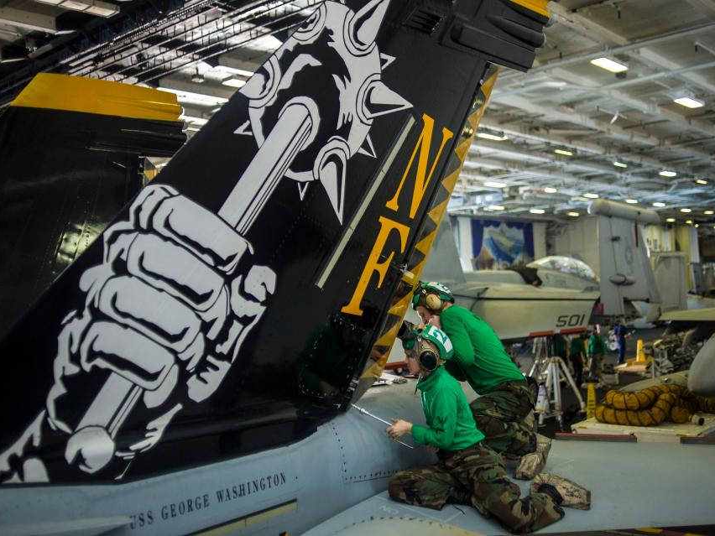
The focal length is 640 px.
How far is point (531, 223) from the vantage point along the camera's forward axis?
37854 mm

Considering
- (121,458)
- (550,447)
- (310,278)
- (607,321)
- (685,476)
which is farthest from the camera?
(607,321)

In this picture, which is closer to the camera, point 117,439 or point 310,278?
point 117,439

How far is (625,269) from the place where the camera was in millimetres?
13166

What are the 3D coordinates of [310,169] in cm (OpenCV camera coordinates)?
(-19, -40, 259)

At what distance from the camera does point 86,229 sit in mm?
3910

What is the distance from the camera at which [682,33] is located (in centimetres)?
1033

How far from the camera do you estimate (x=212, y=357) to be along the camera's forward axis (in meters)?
2.36

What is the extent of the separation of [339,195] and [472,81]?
0.95m

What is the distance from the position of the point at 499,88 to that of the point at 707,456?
1107cm

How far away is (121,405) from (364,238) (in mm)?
1198

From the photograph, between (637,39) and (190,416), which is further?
(637,39)

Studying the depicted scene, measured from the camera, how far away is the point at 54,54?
29.2ft

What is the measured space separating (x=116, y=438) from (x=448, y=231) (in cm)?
1012

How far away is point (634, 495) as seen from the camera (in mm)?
2997

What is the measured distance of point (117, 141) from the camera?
4.12 meters

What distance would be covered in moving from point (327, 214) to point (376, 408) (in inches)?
43.8

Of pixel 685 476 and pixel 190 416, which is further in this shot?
pixel 685 476

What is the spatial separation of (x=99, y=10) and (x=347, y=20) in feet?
19.7

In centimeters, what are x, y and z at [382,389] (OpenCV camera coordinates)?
(14, 69, 362)

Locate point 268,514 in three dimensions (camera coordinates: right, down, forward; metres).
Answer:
(-0.34, 0.94, 2.43)

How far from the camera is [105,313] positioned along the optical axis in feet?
7.03

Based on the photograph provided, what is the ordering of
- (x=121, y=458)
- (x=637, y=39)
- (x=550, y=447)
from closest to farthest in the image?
(x=121, y=458) → (x=550, y=447) → (x=637, y=39)
